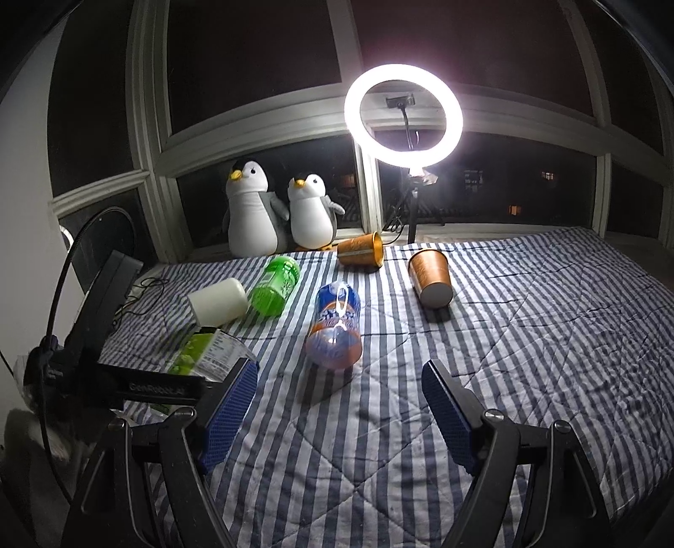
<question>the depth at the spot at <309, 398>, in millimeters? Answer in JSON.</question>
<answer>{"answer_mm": 287}</answer>
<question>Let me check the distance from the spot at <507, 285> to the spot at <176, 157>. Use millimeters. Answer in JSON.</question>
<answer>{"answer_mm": 1024}</answer>
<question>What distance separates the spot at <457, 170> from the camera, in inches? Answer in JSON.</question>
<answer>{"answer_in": 26.5}</answer>
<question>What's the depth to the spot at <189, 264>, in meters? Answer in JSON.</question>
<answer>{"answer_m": 0.736}</answer>
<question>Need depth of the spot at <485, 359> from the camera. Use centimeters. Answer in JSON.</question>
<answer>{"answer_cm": 29.4}</answer>
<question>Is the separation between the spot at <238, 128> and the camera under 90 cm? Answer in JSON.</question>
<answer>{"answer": true}</answer>
